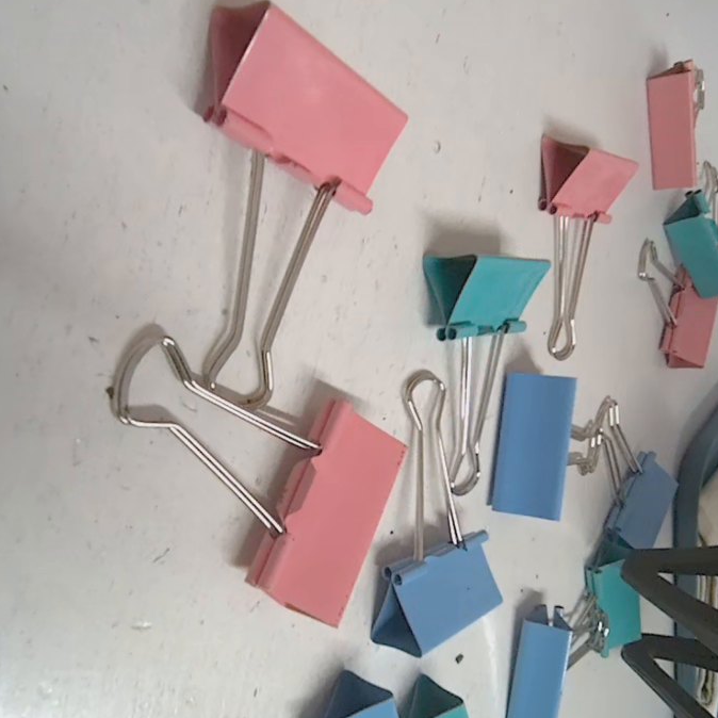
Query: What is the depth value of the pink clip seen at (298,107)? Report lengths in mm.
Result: 166 mm
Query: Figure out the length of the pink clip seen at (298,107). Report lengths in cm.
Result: 5.2 cm
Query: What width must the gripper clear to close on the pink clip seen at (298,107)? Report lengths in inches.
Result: 1.1 in
